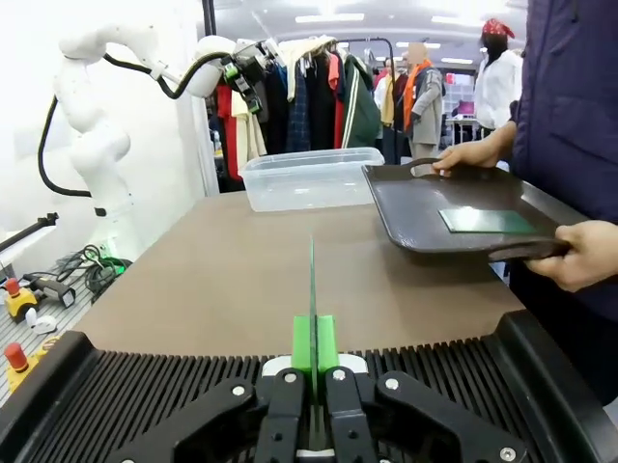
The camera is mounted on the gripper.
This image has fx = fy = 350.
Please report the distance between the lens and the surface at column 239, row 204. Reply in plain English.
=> The distance between the lens and the surface at column 239, row 204 is 90.4cm.
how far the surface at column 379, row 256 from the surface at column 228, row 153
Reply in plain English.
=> The 3D distance between the surface at column 379, row 256 and the surface at column 228, row 153 comes to 181.9cm.
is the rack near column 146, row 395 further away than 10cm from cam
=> yes
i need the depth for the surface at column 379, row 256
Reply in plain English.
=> The depth of the surface at column 379, row 256 is 53.1cm.
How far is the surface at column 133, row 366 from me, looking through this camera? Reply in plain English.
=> The surface at column 133, row 366 has a depth from the camera of 30.6cm.
